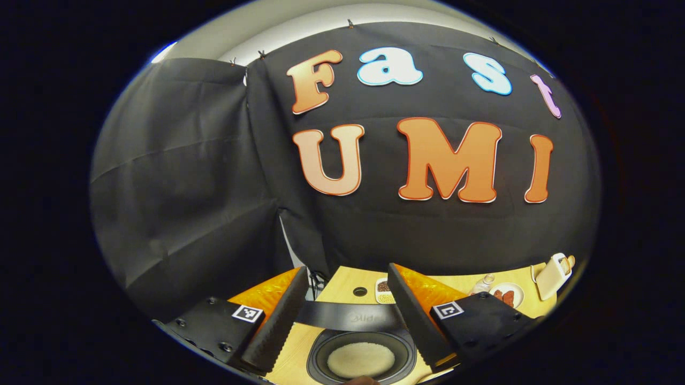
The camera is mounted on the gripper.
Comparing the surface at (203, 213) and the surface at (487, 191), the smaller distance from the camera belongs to the surface at (487, 191).
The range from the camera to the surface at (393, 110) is 46.1 cm.
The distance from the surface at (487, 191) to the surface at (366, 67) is 64.4 cm.
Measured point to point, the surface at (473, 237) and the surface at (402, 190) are 34.4 cm apart.
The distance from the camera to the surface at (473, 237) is 46.9 cm.
